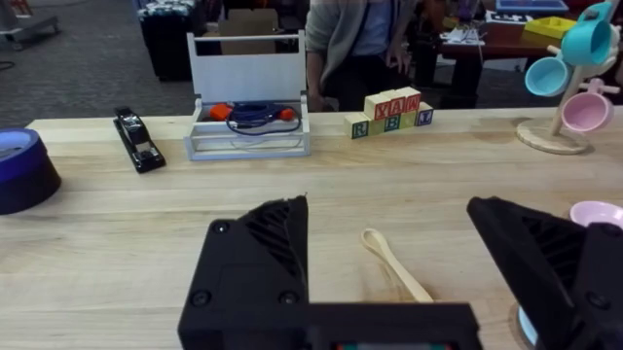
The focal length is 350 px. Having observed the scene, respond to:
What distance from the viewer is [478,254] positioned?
381 millimetres

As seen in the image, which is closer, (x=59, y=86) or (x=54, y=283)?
(x=54, y=283)

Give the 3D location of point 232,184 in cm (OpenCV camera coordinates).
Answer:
(-10.5, 0.8, 48.7)

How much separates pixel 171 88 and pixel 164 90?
5.7 centimetres

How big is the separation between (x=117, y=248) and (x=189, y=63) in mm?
3009

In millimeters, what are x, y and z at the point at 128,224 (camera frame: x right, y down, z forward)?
(-217, 55, 427)

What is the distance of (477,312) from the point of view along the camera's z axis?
325 mm

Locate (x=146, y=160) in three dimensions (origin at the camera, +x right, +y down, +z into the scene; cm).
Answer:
(-23.5, -2.5, 51.3)

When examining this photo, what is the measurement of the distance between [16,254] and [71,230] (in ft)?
0.181

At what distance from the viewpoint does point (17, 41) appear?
413.9 cm

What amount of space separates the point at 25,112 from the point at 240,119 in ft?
9.724

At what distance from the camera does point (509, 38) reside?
4.537 ft

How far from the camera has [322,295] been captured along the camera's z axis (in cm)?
34.2

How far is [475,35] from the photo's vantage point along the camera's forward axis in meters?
1.351

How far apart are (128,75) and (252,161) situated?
10.821ft

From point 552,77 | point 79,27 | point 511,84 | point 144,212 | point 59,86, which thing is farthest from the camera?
point 79,27

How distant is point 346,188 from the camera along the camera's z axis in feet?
1.564

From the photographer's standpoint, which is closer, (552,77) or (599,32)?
(599,32)

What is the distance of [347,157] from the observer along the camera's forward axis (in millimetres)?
539

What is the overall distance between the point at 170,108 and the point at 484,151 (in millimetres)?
2551

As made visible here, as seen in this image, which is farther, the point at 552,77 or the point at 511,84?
the point at 511,84

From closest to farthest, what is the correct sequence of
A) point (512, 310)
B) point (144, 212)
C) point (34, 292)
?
point (512, 310)
point (34, 292)
point (144, 212)

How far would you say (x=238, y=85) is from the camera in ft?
1.919
